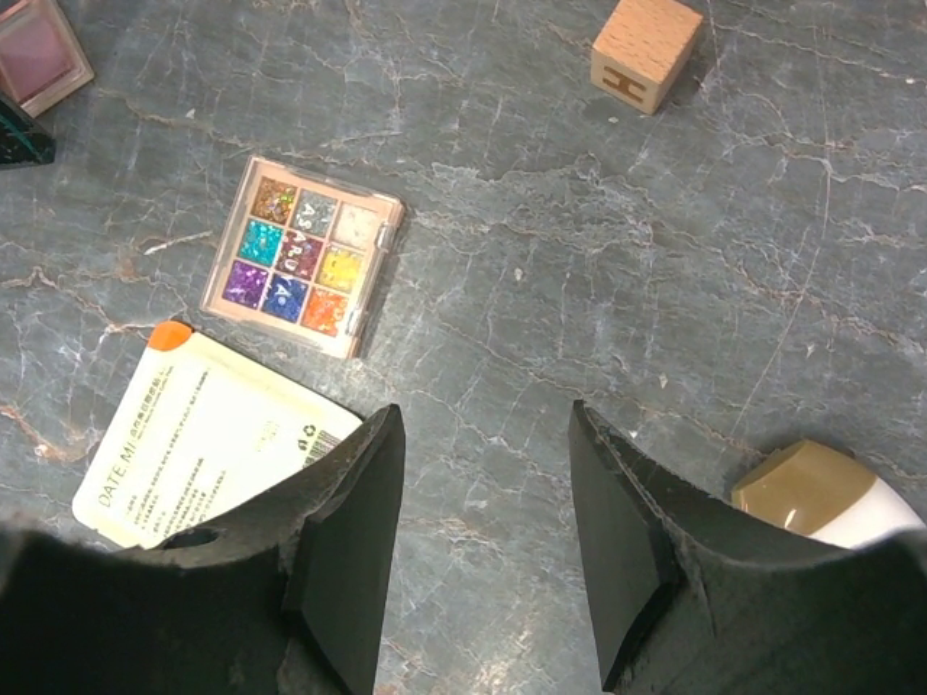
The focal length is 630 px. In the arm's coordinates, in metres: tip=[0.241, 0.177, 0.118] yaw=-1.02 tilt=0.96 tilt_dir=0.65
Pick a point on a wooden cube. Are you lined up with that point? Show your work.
Wooden cube: pixel (646, 39)
Where the gripper would land, going straight down: (525, 408)
Gap right in the image ≈ 0.048 m
Gap up in the image ≈ 0.135 m
Image right, in the arm's axes = (cos(yaw), sin(yaw)) = (cos(-1.02), sin(-1.02)) = (0.523, -0.852)
Image up, in the arm's axes = (-sin(yaw), cos(yaw)) = (0.852, 0.523)
Move = gap right × image right + gap up × image up = 0.048 × (0.523, -0.852) + 0.135 × (0.852, 0.523) = (0.140, 0.030) m
Target = tip + move = (0.241, 0.177) + (0.140, 0.030) = (0.381, 0.207) m
Distance to move = √(0.140² + 0.030²) = 0.143 m
Lined up (within 0.02 m)? 0.143 ≥ 0.02, so no
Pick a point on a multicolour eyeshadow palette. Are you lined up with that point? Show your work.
Multicolour eyeshadow palette: pixel (304, 242)
Where the gripper would land, going straight down: (525, 408)
Gap right in the image ≈ -0.094 m
Gap up in the image ≈ 0.071 m
Image right, in the arm's axes = (cos(yaw), sin(yaw)) = (cos(-1.02), sin(-1.02)) = (0.523, -0.852)
Image up, in the arm's axes = (-sin(yaw), cos(yaw)) = (0.852, 0.523)
Move = gap right × image right + gap up × image up = -0.094 × (0.523, -0.852) + 0.071 × (0.852, 0.523) = (0.011, 0.117) m
Target = tip + move = (0.241, 0.177) + (0.011, 0.117) = (0.252, 0.294) m
Distance to move = √(0.011² + 0.117²) = 0.118 m
Lined up (within 0.02 m)? 0.118 ≥ 0.02, so no
